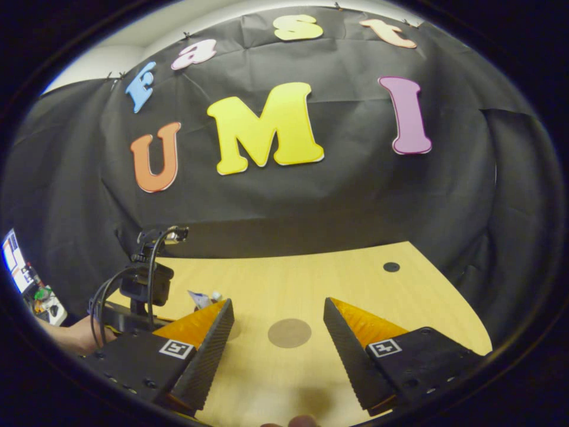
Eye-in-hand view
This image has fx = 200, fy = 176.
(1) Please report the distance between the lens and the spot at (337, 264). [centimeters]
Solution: 58.8 cm
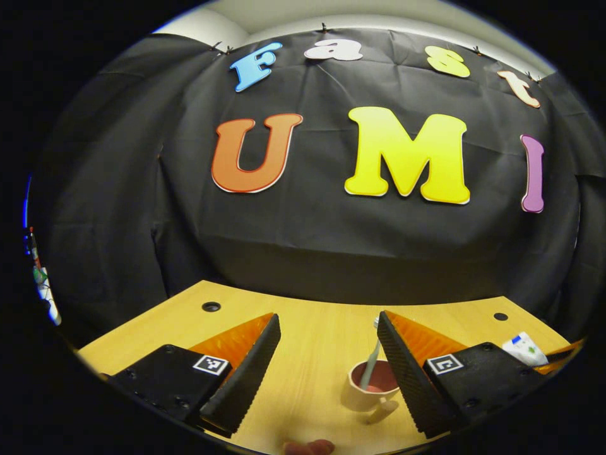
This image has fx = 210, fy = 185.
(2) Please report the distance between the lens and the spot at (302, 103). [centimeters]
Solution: 52.4 cm
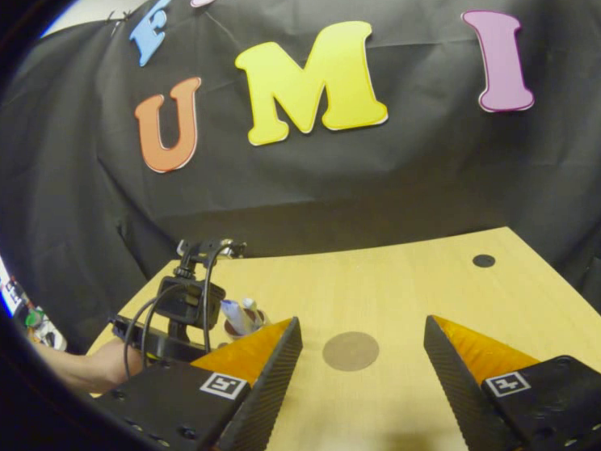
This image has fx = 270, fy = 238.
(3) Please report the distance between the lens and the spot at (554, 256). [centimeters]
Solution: 54.2 cm
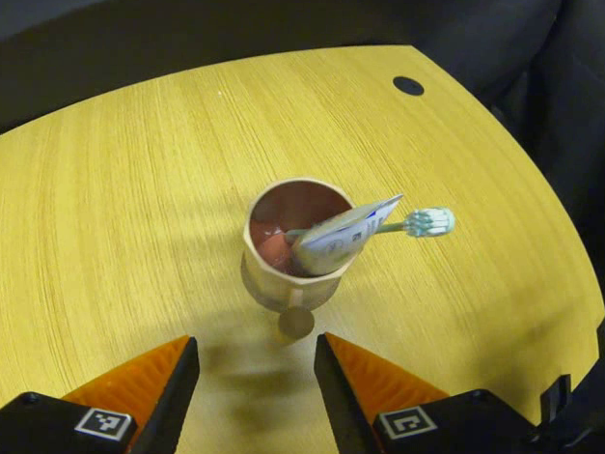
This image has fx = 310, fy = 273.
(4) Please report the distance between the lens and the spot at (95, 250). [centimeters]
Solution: 22.8 cm
